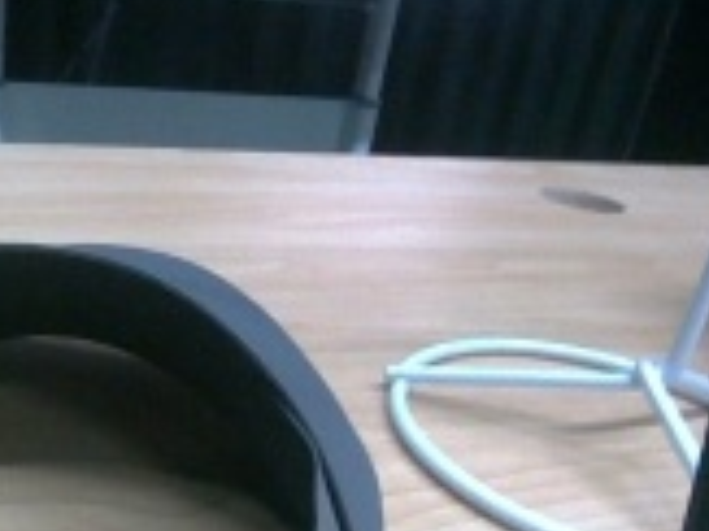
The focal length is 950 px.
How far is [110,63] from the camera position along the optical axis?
2.035 metres

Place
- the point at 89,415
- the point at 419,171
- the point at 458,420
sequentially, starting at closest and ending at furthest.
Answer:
the point at 89,415, the point at 458,420, the point at 419,171

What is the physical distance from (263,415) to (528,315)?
0.746 feet

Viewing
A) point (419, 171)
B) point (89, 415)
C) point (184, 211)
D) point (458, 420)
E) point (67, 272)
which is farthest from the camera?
point (419, 171)

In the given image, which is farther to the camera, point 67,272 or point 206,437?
point 206,437

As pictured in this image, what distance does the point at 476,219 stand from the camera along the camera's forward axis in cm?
53.6

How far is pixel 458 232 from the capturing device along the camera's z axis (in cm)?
50.7

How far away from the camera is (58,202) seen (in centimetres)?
44.2

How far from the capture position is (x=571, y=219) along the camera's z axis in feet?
1.870

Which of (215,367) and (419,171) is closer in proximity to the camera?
(215,367)

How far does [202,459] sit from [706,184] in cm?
55.4

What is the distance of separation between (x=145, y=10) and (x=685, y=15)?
1.027 metres

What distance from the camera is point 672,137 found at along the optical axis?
1.693m

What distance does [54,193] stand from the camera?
1.476ft

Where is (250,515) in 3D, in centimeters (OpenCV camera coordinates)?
(-2.7, 6.4, 23.9)

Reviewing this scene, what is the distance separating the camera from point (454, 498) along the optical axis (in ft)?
0.879

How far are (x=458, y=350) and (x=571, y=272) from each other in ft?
0.468

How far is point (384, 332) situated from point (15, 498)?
0.176 metres

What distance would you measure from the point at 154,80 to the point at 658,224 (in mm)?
1683

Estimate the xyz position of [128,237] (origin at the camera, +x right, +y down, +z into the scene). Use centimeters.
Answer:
(-10.0, -1.3, 41.2)

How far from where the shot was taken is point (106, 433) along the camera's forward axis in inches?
10.21

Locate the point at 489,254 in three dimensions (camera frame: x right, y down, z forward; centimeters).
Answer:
(6.2, -0.4, 48.4)

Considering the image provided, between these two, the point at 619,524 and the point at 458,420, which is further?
the point at 458,420
